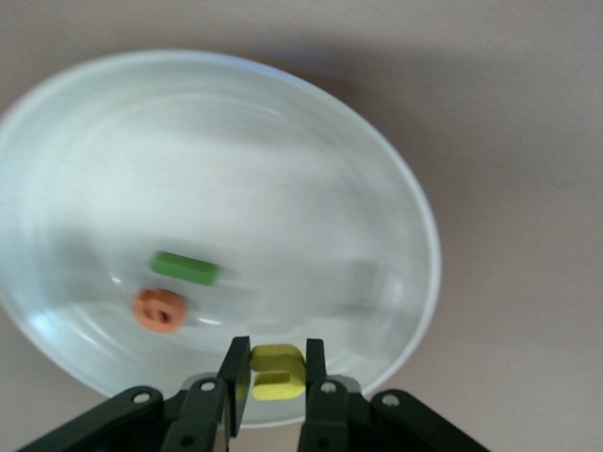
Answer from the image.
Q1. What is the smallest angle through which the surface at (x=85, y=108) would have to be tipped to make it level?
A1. 50°

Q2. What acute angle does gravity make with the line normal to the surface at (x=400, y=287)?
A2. 42°

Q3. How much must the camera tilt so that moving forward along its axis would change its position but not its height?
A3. 61°

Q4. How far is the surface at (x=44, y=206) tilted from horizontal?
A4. 39°

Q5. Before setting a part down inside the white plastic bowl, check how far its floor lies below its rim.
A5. 24 mm

